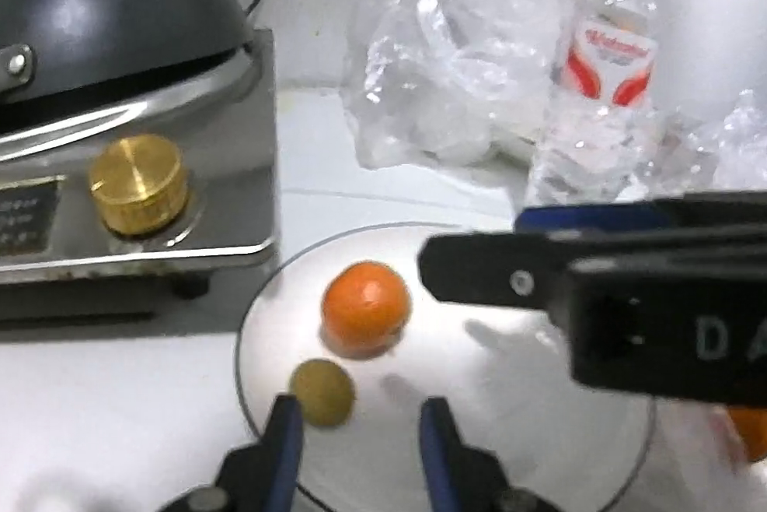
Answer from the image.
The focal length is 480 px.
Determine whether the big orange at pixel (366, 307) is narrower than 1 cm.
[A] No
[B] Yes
[A] No

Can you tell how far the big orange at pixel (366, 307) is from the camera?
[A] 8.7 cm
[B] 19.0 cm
[B] 19.0 cm

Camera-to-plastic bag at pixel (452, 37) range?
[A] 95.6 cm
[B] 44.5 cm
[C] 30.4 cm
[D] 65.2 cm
[C] 30.4 cm

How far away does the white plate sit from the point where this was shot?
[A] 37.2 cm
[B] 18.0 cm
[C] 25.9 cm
[B] 18.0 cm

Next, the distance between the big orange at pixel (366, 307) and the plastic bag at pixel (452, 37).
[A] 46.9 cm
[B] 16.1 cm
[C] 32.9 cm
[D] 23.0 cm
[D] 23.0 cm

